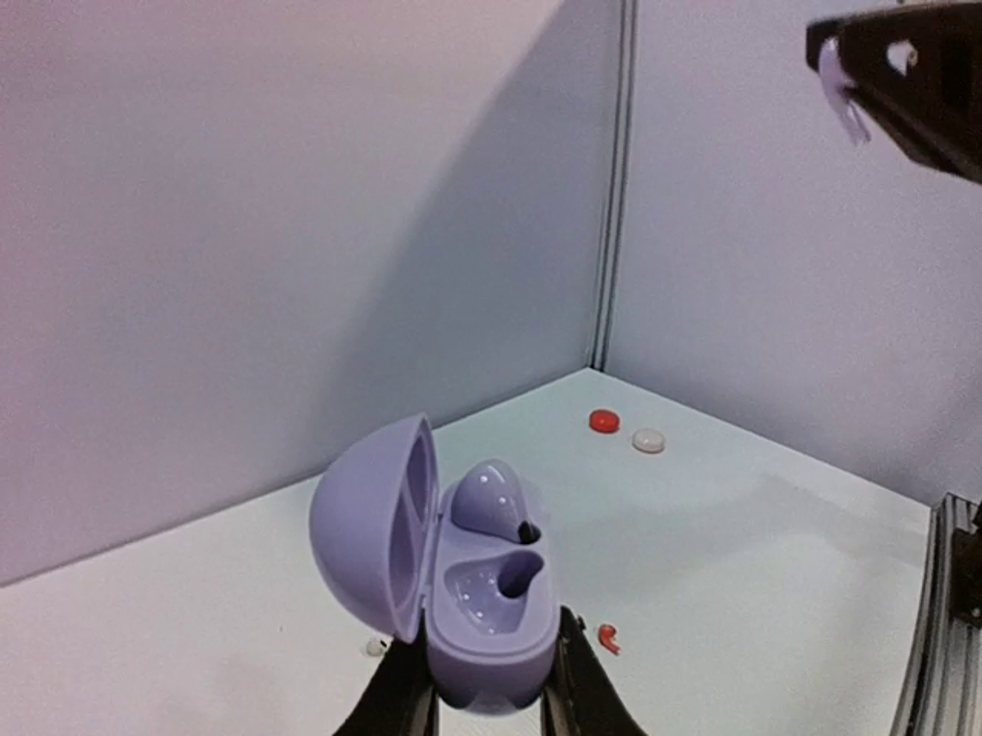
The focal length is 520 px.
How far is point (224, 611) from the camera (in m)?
0.42
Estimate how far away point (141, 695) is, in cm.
31.5
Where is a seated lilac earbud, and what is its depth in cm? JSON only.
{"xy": [488, 502], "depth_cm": 8.9}
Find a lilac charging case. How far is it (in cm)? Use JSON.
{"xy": [396, 560], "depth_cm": 7.0}
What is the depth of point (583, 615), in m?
0.46
